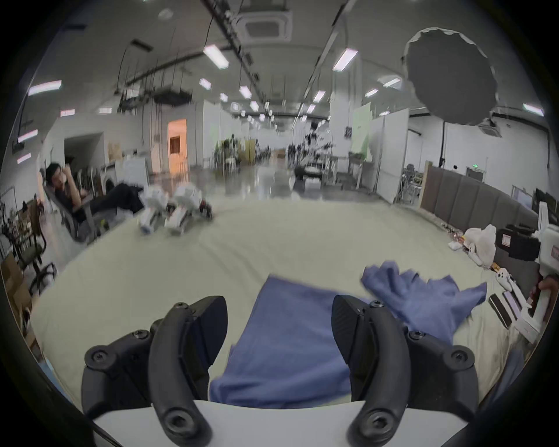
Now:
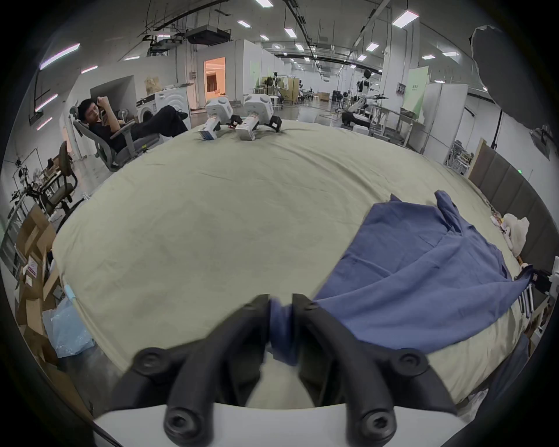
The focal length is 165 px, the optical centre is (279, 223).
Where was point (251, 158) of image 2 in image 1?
[172, 261]
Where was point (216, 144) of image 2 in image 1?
[149, 241]
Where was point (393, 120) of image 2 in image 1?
[344, 165]
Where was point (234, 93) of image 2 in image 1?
[195, 157]
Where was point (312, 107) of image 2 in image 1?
[270, 165]
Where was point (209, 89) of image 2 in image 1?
[173, 150]
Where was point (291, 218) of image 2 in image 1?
hidden
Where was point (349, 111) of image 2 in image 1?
[300, 166]
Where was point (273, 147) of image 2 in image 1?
[194, 245]
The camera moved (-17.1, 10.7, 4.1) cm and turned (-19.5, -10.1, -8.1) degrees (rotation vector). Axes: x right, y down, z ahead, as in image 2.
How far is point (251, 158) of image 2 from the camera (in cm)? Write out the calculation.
In image 1: (172, 261)
Lens distortion: too large to triangulate
Depth by eye: about 45.5 cm
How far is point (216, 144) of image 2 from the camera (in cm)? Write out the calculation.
In image 1: (149, 241)
Lens distortion: too large to triangulate
Depth by eye: about 55.1 cm
